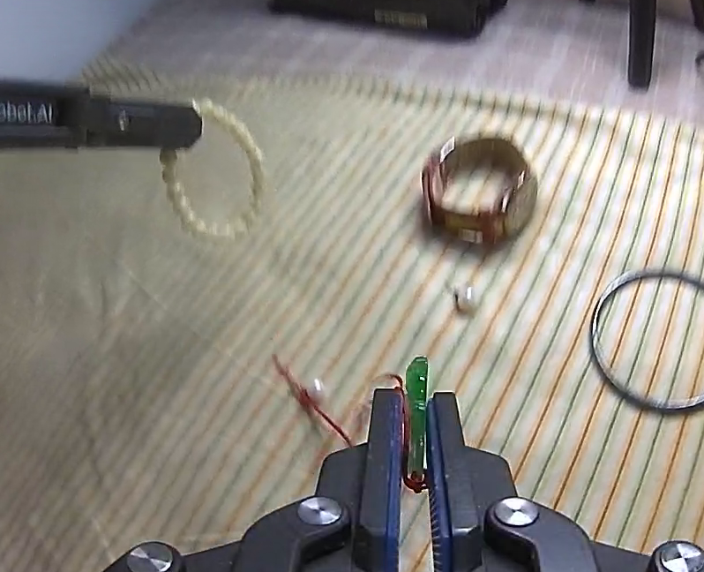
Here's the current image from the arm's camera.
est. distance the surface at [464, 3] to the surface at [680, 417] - 314 millimetres
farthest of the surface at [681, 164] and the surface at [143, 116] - The surface at [681, 164]
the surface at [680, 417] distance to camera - 182 millimetres
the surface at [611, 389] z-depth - 199 millimetres
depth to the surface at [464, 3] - 351 millimetres
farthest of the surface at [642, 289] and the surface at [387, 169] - The surface at [387, 169]
